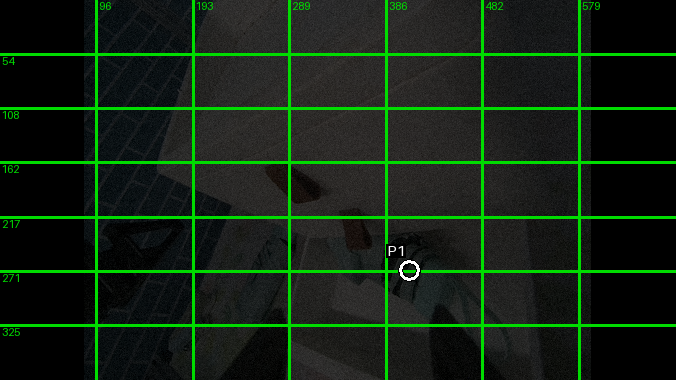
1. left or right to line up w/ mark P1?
right
